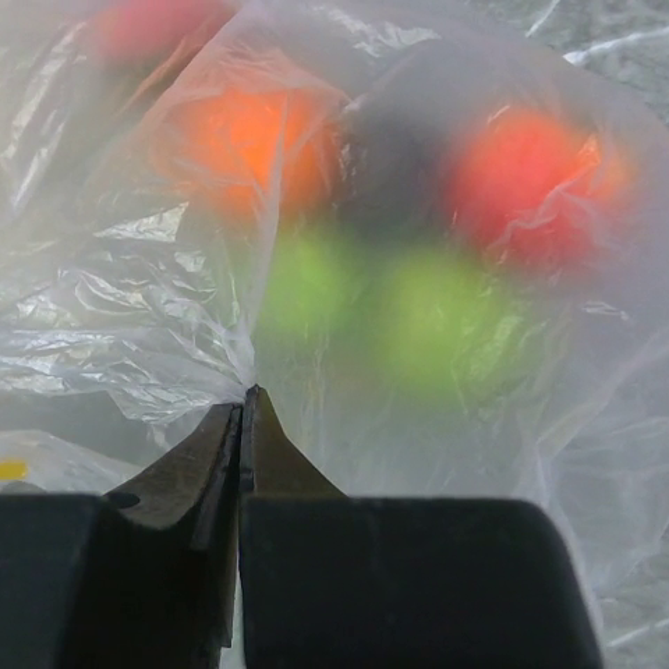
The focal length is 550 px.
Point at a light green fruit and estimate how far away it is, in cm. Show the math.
Position in the image: (450, 333)
Edges: (378, 318), (525, 334)
Size in the image = √((525 − 378)² + (334 − 318)²) = 148 px
Physical size ≈ 8.2 cm
Distance = focal length × physical size ÷ size in the image = 550 × 8.2 ÷ 148 = 30.5 cm
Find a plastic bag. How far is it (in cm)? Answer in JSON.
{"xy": [41, 219], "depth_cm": 29.0}
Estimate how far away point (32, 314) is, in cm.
28.0
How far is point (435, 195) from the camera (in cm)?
30.0
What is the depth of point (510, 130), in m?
0.293
